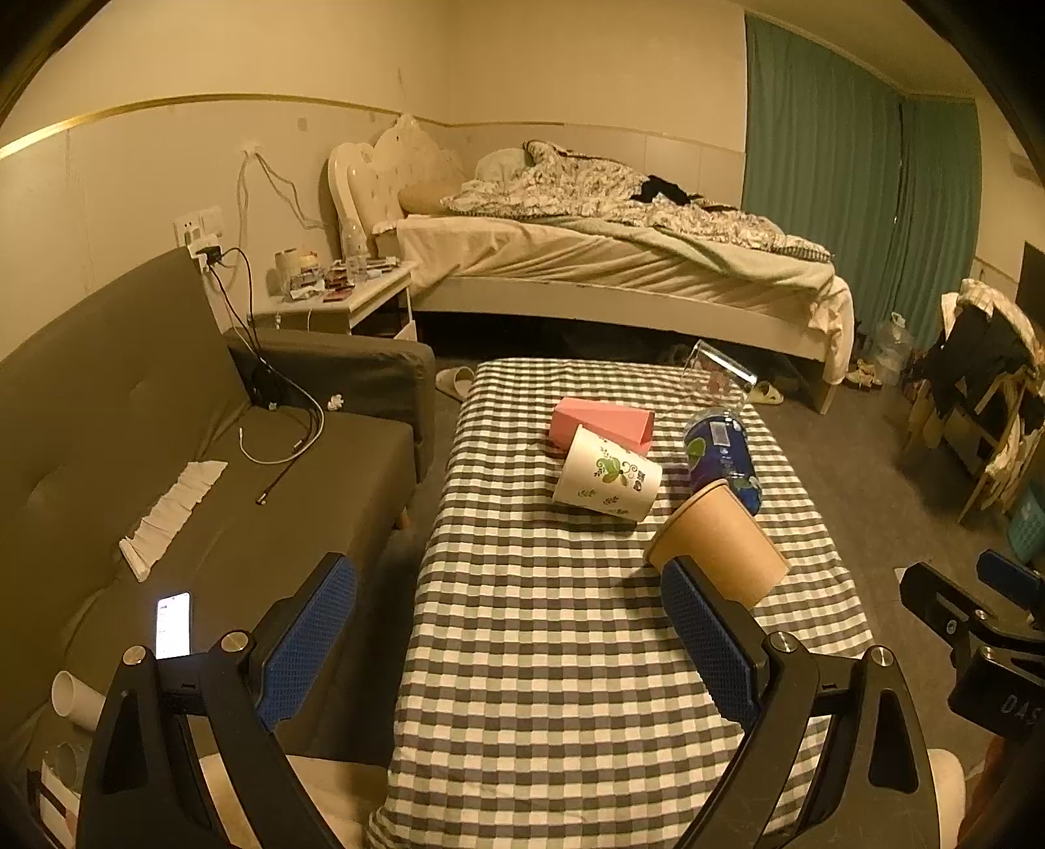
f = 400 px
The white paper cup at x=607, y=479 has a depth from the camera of 0.315 meters.
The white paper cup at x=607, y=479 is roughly 0.057 meters across.
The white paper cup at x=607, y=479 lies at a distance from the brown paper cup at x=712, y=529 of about 0.098 meters.
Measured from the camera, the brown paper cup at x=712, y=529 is 0.243 meters away.
